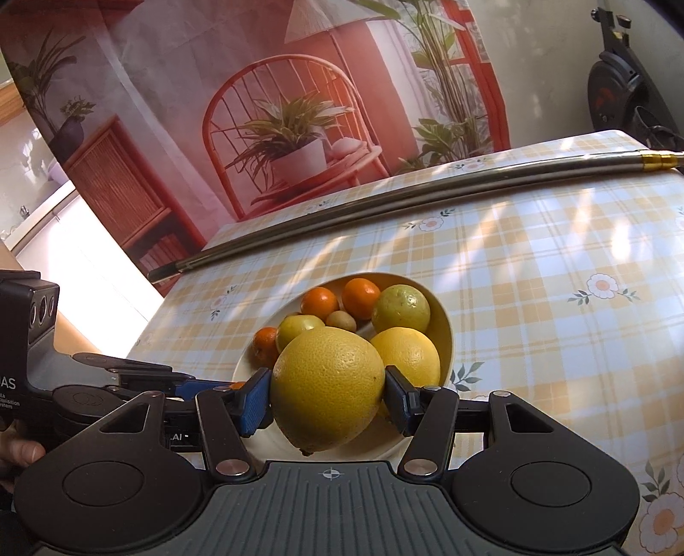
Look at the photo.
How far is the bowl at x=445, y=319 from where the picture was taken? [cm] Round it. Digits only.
23

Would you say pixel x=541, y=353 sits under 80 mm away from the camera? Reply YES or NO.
NO

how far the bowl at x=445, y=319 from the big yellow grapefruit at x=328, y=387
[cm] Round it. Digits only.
15

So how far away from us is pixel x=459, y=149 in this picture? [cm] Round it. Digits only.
84

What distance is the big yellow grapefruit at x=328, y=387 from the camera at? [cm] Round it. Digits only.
11

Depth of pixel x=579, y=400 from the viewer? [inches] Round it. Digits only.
6

